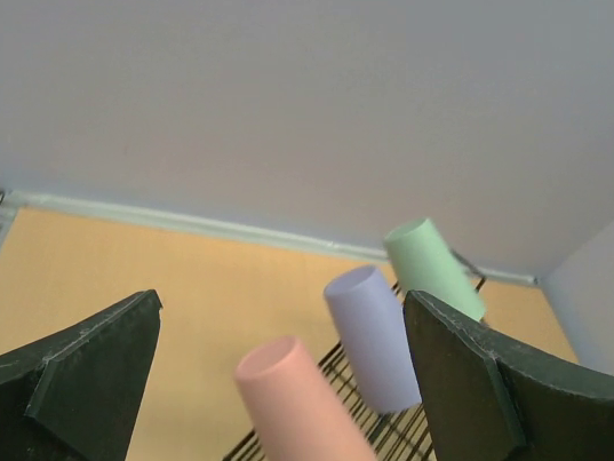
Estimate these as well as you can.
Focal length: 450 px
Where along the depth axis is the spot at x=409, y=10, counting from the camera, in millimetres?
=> 605 millimetres
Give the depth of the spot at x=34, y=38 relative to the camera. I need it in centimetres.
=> 58.0 centimetres
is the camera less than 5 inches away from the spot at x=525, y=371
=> yes
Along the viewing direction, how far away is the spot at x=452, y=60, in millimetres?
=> 661 millimetres
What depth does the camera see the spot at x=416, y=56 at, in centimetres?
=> 65.1 centimetres
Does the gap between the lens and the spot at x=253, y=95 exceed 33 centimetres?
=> yes
